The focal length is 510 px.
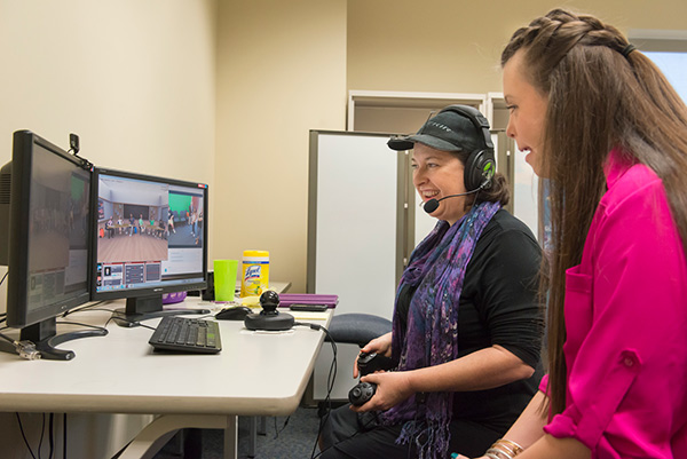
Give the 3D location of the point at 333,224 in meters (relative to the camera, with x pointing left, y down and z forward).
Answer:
(0.06, -0.03, 3.01)

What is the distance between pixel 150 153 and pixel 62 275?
128 cm

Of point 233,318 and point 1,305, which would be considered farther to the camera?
point 233,318

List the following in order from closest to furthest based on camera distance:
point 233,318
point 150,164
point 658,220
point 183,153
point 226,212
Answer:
point 658,220 < point 233,318 < point 150,164 < point 183,153 < point 226,212

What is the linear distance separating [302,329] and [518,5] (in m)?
3.67

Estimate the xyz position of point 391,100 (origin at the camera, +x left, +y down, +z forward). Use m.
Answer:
(-0.36, -0.99, 3.91)

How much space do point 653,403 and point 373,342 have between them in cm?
93

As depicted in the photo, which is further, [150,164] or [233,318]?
[150,164]

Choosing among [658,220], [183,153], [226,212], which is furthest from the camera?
[226,212]

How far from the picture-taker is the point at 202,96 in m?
3.20

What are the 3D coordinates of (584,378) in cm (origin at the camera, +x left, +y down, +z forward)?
(-27, 17, 57)

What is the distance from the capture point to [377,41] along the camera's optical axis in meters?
4.05

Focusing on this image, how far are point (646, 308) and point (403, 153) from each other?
258cm

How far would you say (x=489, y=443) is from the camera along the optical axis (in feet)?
3.45

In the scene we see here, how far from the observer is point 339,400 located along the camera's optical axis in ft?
9.49

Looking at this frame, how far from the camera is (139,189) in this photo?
5.01 ft

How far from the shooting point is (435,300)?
1.17m

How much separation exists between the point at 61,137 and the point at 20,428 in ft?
2.75

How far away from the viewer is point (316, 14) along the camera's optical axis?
3.63m

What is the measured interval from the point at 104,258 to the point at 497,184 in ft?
3.46

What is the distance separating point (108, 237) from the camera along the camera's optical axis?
1385 mm

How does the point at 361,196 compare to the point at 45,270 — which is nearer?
the point at 45,270

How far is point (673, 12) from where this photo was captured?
13.5 ft
